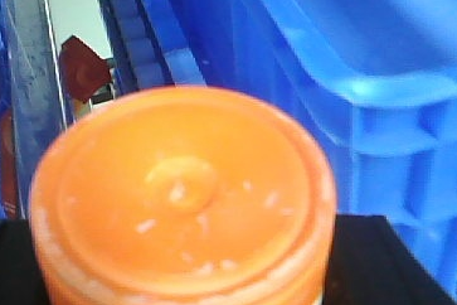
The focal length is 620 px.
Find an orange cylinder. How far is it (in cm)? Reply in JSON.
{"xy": [183, 195], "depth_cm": 9.2}
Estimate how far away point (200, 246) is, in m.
0.09
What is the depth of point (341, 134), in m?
0.24
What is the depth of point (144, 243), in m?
0.09
